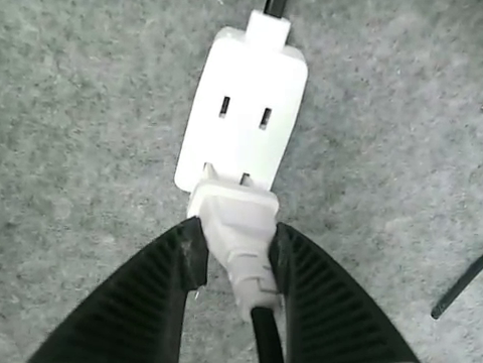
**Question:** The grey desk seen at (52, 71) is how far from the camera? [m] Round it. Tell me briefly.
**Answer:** Maybe 0.13 m.

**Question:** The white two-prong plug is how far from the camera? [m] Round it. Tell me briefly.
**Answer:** Maybe 0.12 m.

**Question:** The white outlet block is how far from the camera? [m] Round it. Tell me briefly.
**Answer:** Maybe 0.13 m.

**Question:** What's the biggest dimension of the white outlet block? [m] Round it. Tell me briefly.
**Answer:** It measures roughly 0.05 m.

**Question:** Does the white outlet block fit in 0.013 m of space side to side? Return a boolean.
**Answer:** False

